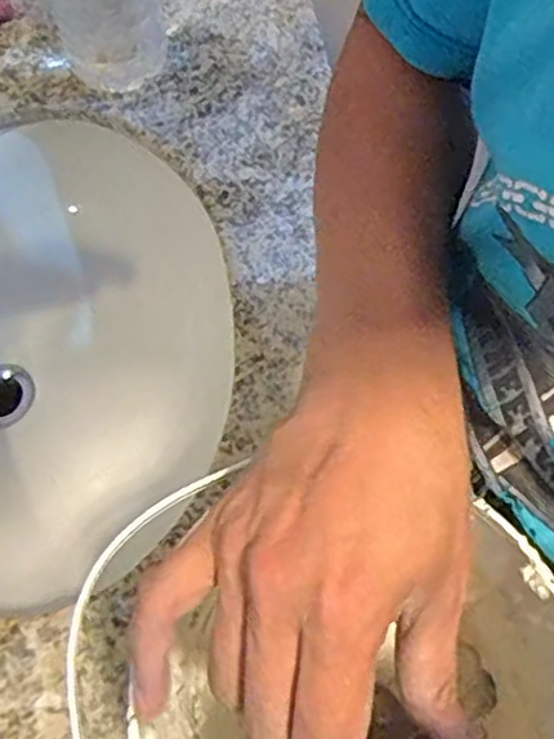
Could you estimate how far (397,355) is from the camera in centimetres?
28.1

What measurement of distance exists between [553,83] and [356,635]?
0.188m

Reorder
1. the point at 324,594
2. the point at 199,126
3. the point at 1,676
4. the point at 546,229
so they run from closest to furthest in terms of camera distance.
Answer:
1. the point at 324,594
2. the point at 546,229
3. the point at 1,676
4. the point at 199,126

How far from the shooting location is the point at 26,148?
2.284 feet

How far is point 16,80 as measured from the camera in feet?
2.215

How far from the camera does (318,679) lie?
238mm

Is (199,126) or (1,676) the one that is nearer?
(1,676)

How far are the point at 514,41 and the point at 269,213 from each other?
1.184 feet

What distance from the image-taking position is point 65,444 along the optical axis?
680 mm

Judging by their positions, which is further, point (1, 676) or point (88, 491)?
point (88, 491)

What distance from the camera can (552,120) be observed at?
0.251 m

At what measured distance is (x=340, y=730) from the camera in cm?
23.7

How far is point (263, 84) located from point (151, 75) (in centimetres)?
10.4

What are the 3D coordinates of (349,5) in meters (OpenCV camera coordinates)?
(0.080, -0.396, 0.783)

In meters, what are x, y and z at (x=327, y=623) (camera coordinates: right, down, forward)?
(0.014, 0.073, 0.232)

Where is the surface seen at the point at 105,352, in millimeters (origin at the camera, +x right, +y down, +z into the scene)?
(-163, -18, 712)

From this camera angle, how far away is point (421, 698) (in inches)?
10.77

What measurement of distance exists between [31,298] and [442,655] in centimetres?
56.4

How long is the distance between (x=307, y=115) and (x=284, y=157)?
0.176ft

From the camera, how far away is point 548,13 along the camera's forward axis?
248mm

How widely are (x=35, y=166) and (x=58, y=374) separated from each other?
7.93 inches

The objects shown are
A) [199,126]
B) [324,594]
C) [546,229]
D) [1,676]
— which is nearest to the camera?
[324,594]

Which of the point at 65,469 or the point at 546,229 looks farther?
the point at 65,469
